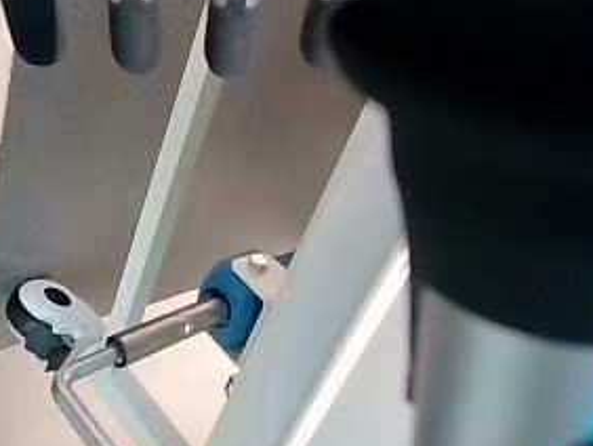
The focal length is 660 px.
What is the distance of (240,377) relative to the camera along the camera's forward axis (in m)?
0.379

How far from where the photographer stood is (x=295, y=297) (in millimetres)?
346

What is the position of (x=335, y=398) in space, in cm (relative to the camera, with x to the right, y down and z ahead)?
(1.9, 8.6, 32.1)

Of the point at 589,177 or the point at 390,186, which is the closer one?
the point at 589,177

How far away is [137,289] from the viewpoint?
2.403 feet

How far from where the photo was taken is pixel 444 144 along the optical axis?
0.062m

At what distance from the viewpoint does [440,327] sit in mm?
72

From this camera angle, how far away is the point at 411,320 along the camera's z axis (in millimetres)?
78

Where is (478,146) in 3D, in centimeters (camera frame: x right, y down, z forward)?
(1.5, -0.6, 6.0)

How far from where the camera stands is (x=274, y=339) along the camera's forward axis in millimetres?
358

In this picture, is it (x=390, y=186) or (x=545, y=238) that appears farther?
(x=390, y=186)

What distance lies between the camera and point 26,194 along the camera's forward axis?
29.21 inches

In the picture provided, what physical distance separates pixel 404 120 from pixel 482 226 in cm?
1.2

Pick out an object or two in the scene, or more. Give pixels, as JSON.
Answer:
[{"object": "crank", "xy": [87, 423]}]

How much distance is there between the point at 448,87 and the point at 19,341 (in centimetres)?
88.5
